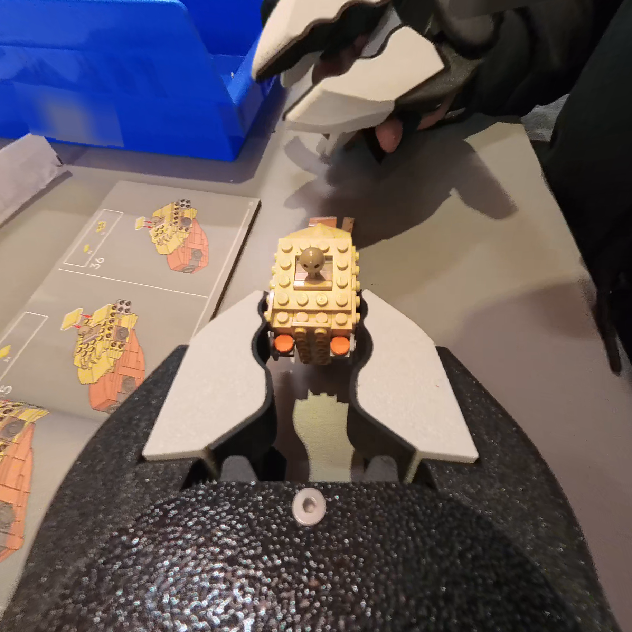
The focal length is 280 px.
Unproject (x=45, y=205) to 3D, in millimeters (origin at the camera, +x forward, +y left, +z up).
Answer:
(229, 225, 92)

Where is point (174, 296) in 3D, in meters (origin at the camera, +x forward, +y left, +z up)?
(0.185, 0.095, 0.013)

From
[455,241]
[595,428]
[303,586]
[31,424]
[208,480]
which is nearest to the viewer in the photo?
[303,586]

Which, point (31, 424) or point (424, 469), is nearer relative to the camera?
point (424, 469)

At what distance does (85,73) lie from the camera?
0.645 feet

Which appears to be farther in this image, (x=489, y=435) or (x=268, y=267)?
(x=268, y=267)

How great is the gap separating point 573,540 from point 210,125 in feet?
0.93

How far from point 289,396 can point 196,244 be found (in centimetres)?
13.1

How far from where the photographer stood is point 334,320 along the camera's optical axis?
112 millimetres

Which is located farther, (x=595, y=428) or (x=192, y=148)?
(x=192, y=148)

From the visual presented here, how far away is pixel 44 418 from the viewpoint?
0.13 metres

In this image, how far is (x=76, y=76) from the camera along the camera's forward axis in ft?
0.66

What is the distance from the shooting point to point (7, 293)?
19.0cm

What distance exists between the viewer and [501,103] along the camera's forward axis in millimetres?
267

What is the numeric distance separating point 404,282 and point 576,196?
15.5 cm

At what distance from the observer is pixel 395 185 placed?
9.20 inches

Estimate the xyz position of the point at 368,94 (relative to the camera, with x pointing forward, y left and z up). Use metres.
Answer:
(0.134, -0.025, 0.107)

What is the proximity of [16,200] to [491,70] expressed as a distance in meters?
0.41

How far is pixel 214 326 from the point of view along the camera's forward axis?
3.92 inches

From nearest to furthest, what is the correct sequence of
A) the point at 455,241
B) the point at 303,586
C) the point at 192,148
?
the point at 303,586 → the point at 455,241 → the point at 192,148

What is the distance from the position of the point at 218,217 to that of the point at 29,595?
0.702ft

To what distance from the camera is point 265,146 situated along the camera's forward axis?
259mm

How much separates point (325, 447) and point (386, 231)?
15.7 centimetres
